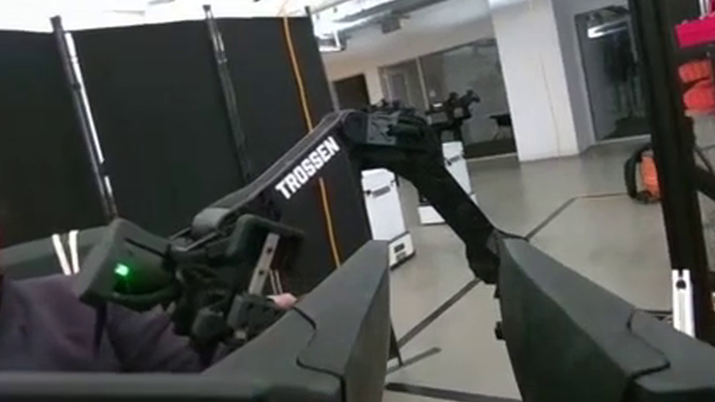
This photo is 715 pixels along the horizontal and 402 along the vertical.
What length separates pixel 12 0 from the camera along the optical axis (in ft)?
11.305

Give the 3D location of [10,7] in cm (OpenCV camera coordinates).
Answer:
(-214.4, -120.3, 342.8)

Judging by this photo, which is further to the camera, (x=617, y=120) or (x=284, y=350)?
(x=617, y=120)

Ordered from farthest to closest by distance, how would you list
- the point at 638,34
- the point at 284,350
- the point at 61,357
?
the point at 61,357
the point at 638,34
the point at 284,350

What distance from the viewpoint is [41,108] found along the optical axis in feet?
5.403

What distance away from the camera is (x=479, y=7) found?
16.320 ft

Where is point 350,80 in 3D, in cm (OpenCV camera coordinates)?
(-5.7, -112.8, 505.4)

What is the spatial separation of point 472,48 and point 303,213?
3.415 metres

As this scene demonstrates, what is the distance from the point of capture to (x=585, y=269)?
118.65 inches

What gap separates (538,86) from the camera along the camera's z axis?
5.024 metres

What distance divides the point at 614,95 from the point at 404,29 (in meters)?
2.083

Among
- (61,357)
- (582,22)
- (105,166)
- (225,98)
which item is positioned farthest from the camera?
(582,22)

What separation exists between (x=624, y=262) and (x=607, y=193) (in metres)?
1.623

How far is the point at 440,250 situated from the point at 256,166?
93.16 inches

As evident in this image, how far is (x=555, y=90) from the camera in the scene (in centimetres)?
500.4

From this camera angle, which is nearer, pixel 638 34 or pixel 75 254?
pixel 638 34

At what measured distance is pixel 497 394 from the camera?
7.093ft

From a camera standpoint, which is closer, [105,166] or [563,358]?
[563,358]

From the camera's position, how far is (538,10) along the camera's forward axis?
4.913 m

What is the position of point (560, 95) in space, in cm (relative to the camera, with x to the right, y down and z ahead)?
(191.8, -99.7, 500.3)

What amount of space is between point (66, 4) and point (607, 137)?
4.590 meters

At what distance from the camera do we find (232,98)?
6.778ft
